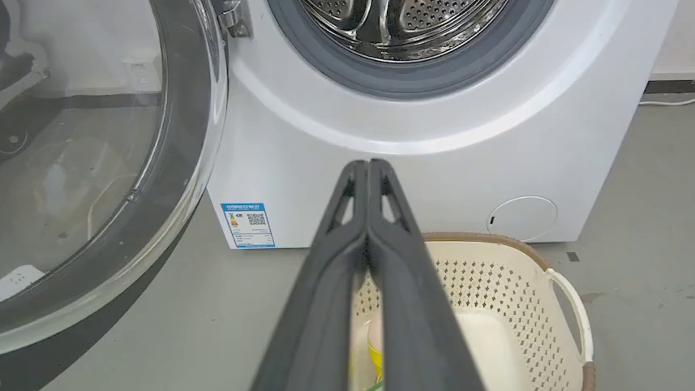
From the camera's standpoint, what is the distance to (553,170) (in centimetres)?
56.2

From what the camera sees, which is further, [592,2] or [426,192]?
[426,192]

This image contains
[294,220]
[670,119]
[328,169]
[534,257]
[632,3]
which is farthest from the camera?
[670,119]

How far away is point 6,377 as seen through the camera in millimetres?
320

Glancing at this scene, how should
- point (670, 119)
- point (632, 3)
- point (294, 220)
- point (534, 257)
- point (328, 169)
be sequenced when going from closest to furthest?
point (632, 3)
point (534, 257)
point (328, 169)
point (294, 220)
point (670, 119)

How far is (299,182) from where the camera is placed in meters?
0.604

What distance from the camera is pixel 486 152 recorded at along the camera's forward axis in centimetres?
54.5

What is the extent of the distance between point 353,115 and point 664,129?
2.921 ft

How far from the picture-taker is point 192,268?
2.447ft

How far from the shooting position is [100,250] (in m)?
0.321

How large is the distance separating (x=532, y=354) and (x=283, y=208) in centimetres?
41.3

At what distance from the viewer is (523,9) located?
0.426m

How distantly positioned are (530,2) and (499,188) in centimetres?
27.4

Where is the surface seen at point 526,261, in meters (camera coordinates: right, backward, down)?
(0.239, -0.527, 0.089)

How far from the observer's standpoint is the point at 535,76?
478 millimetres

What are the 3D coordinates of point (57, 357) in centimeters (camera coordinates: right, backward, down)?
(-23.6, -34.9, 13.1)

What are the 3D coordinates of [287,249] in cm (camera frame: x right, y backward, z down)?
(-11.0, -75.6, 9.8)

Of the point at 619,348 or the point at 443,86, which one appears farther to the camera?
the point at 619,348

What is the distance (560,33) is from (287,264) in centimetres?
56.1

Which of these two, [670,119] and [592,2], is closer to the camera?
[592,2]

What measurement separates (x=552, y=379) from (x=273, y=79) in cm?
50.3

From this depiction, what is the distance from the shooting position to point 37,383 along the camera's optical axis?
0.343m

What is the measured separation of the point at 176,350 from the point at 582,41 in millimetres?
710
